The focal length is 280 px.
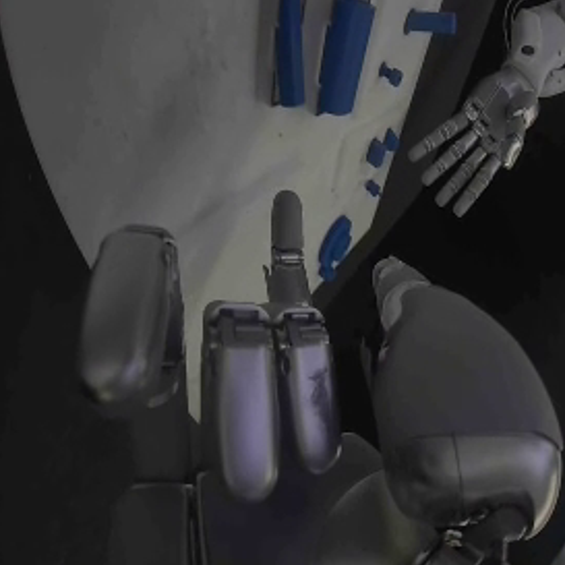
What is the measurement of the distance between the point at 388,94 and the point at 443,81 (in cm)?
25.7

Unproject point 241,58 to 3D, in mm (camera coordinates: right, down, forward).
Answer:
(-26, -97, 135)

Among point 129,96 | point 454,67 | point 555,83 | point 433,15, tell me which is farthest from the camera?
point 454,67

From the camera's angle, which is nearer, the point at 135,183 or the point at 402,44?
the point at 135,183

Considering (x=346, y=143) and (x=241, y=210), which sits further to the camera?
(x=346, y=143)

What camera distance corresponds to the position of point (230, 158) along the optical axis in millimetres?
172

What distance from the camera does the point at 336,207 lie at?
1.092 feet

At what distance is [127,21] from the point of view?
0.281 ft

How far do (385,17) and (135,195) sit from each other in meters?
0.228

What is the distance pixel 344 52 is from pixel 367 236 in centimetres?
41.6

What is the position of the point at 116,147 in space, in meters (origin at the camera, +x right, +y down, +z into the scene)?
(-0.078, -0.048, 0.113)

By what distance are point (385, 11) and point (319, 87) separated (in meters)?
0.105

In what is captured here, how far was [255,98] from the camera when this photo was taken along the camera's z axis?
15.9 centimetres

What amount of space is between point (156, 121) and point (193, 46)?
33mm

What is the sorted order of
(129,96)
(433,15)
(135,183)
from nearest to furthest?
1. (129,96)
2. (135,183)
3. (433,15)

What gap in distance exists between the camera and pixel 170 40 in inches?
4.08

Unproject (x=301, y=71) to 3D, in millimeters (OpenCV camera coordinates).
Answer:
(7, -95, 139)

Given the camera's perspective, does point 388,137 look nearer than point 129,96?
No

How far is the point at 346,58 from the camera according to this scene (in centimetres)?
14.7

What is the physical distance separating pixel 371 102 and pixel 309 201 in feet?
0.356

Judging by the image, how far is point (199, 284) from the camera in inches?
8.28

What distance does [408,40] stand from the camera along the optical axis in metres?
0.240

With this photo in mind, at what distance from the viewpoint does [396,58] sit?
24.4 centimetres
